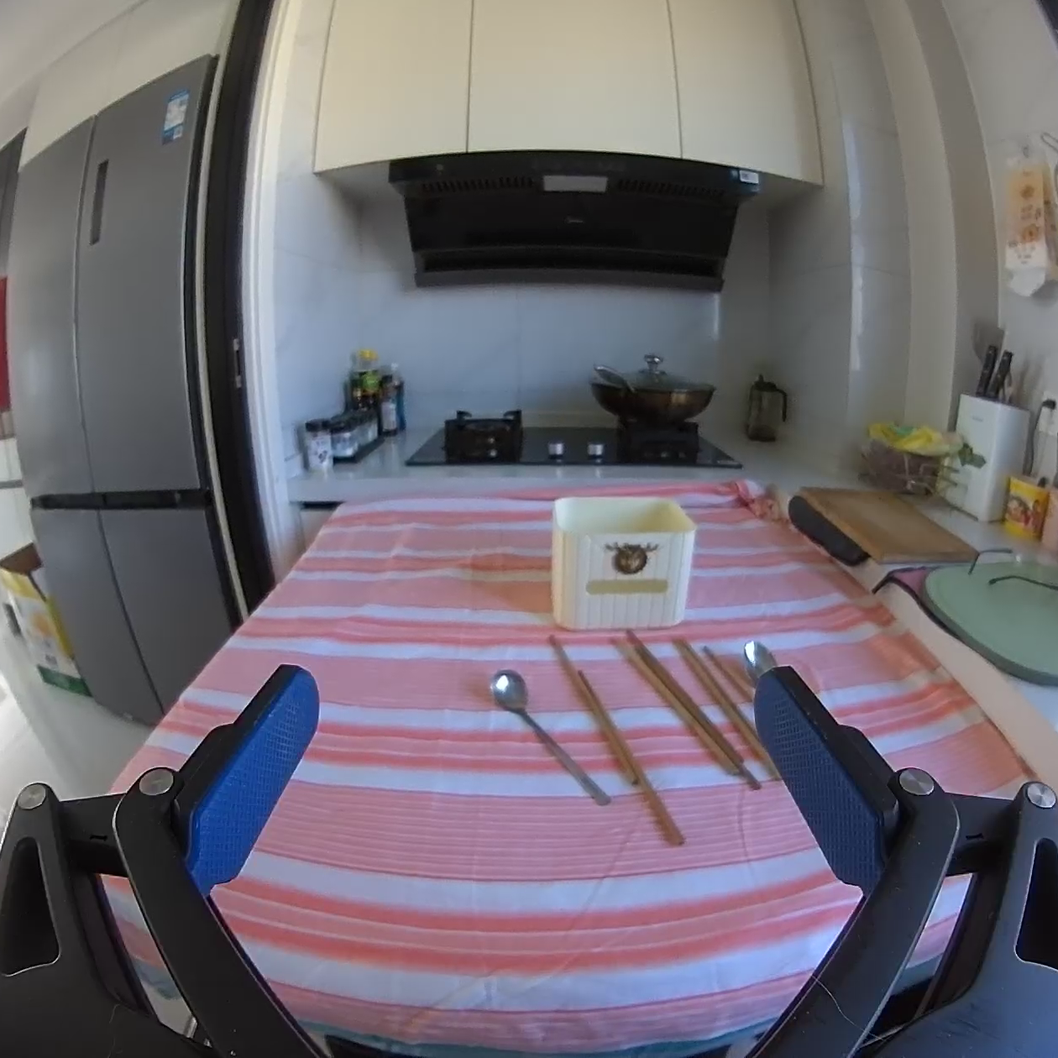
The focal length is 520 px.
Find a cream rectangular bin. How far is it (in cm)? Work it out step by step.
Pixel: (620, 552)
Edges: (552, 563), (691, 563)
Size in pixels = 691 − 552 = 139 px
Physical size ≈ 16.2 cm
Distance from the camera = focal length × physical size ÷ size in pixels = 520 × 16.2 ÷ 139 = 60.6 cm
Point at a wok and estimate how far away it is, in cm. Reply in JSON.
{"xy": [648, 396], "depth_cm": 114.6}
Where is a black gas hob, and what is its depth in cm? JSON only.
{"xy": [471, 442], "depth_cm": 124.3}
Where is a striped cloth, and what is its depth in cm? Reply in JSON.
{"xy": [434, 889], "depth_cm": 28.4}
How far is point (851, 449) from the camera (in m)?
1.079
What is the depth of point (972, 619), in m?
0.439
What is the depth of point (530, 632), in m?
0.607
